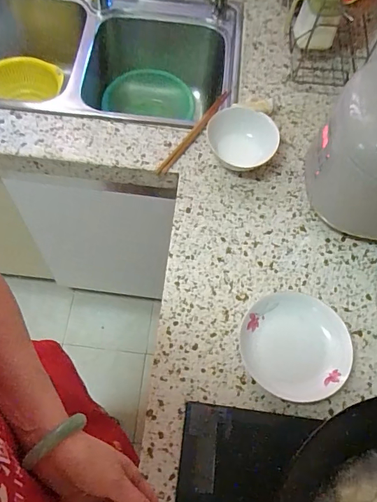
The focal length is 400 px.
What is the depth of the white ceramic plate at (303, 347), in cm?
62.3
